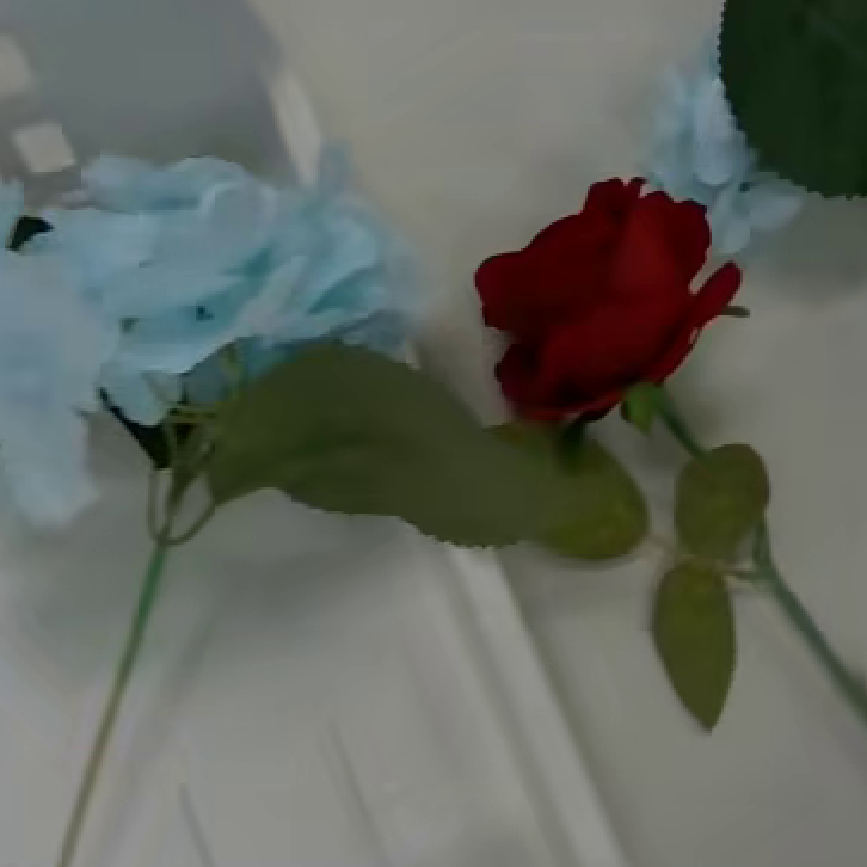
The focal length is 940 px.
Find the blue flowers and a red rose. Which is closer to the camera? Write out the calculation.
Blue flowers: at (123, 302), depth ≈ 22.1 cm
Red rose: at (600, 302), depth ≈ 29.3 cm
Depths: 22.1 < 29.3
Closer to the camera: blue flowers
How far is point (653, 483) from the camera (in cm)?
35.3
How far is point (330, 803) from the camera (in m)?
0.308
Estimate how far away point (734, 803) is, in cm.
33.5
